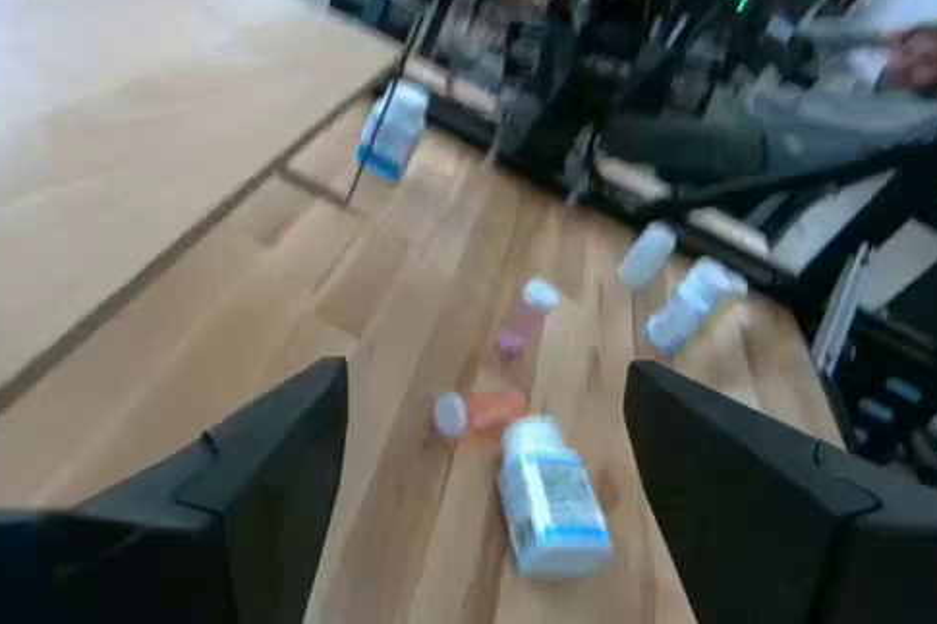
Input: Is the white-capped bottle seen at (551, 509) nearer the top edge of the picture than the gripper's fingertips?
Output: No.
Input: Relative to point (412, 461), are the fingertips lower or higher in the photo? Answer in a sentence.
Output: In the photo, the fingertips appear higher than point (412, 461).
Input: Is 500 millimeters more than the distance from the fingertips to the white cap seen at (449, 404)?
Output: Yes.
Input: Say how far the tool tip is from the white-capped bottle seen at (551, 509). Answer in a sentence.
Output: The white-capped bottle seen at (551, 509) lies roughly 263 millimeters from the fingertips.
